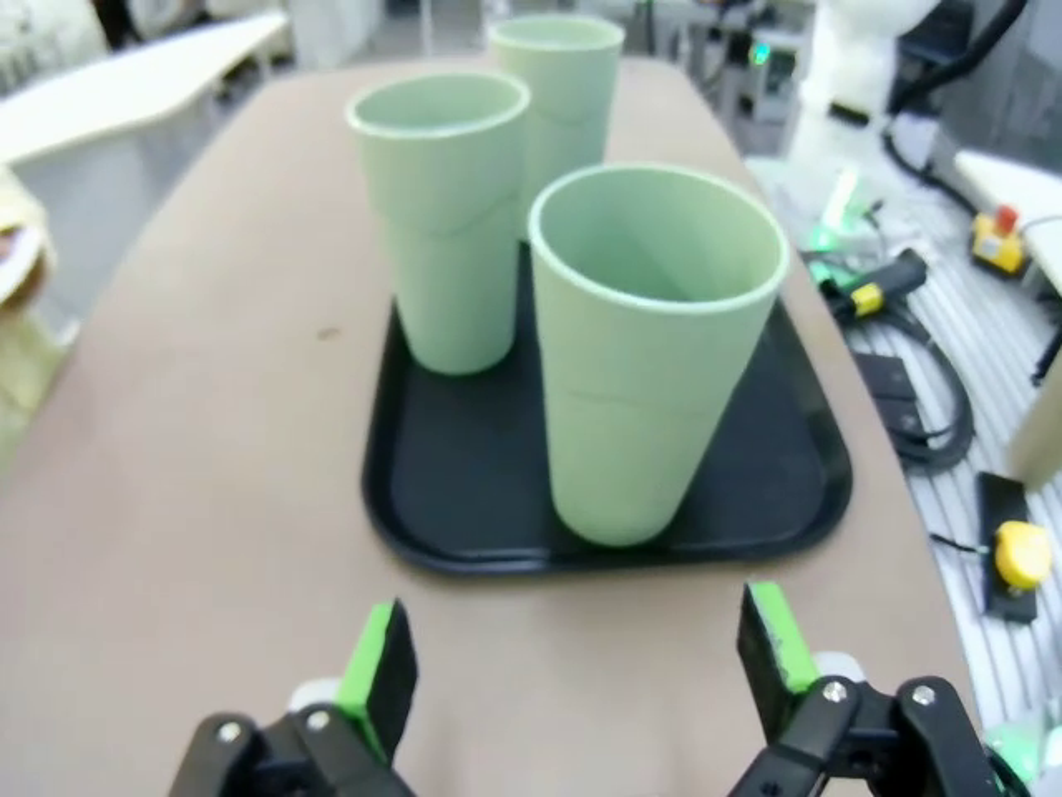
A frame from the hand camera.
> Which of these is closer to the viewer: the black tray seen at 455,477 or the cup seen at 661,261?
cup
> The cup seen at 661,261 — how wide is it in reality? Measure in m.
0.075
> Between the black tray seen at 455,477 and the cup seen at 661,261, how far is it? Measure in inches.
6.1
